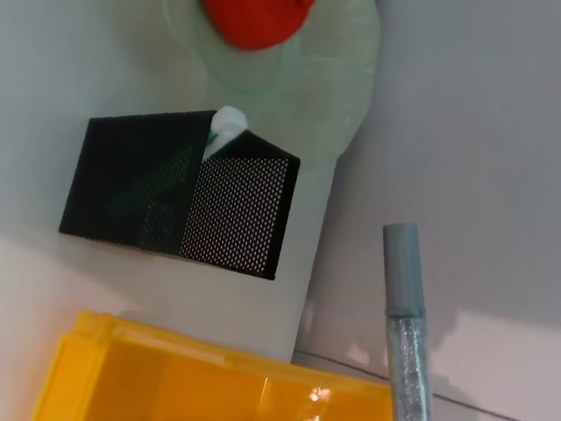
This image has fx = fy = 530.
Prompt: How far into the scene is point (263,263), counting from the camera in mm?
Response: 296 mm

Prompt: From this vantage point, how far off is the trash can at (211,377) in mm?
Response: 406 mm

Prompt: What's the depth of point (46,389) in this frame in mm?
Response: 279 mm

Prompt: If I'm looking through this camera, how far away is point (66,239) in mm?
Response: 314 mm

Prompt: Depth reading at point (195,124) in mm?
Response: 257 mm

